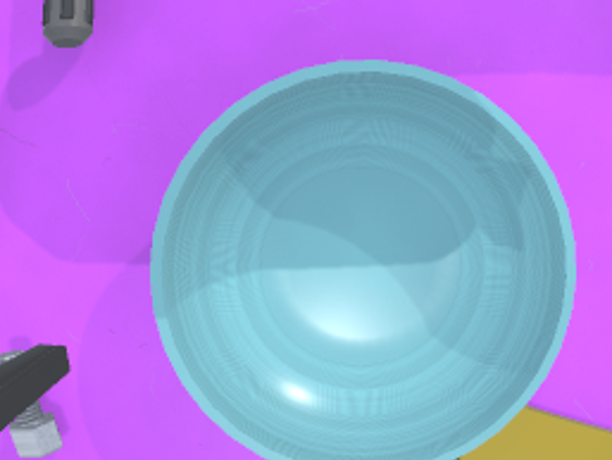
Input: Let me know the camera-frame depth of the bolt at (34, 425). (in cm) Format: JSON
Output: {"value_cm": 15.2}
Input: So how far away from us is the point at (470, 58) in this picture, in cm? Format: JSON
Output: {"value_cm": 15.5}
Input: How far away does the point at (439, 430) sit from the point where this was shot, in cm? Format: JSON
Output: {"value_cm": 14.0}
